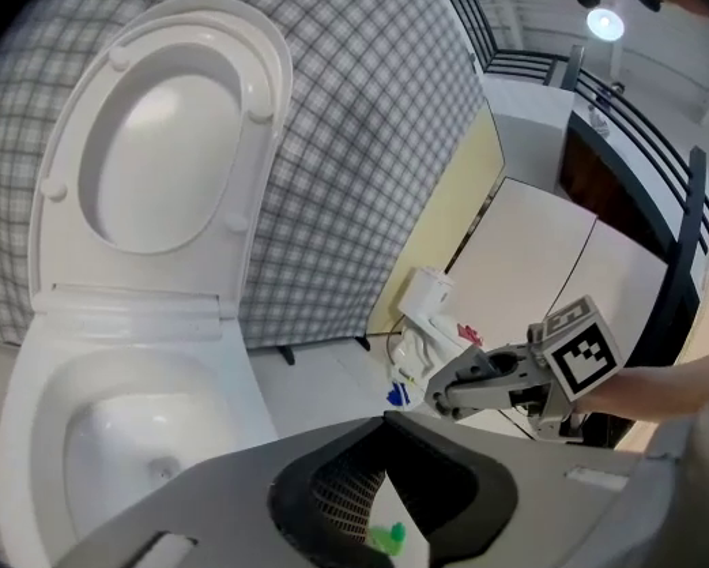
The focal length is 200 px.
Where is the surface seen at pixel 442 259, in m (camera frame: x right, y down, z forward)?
(0.657, -0.192, 1.453)

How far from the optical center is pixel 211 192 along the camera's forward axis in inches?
11.23

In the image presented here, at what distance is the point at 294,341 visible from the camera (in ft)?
3.141

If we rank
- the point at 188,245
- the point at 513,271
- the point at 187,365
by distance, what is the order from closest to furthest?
1. the point at 187,365
2. the point at 188,245
3. the point at 513,271

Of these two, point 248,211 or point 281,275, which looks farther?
point 281,275

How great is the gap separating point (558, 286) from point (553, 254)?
0.848 ft

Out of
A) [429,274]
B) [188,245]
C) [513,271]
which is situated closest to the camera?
[188,245]

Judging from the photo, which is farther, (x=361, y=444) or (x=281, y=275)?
(x=281, y=275)

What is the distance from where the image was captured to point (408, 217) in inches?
40.26

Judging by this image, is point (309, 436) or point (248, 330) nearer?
point (309, 436)

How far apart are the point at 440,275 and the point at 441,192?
482mm

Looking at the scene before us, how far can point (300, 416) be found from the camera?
2.206ft

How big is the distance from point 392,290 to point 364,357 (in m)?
0.450

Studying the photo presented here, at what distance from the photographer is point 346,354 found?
3.743 feet

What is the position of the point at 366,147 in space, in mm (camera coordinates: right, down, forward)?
(37, -496, 685)

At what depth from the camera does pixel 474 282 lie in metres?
1.510

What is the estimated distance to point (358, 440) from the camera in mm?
68

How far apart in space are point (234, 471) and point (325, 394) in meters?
0.888

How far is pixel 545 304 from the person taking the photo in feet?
3.802

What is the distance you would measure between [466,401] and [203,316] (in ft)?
1.374

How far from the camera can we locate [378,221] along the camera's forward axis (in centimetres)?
91.4

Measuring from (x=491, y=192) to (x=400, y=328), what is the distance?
140.0cm

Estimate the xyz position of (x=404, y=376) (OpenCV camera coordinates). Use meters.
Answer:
(0.304, 0.565, 1.149)
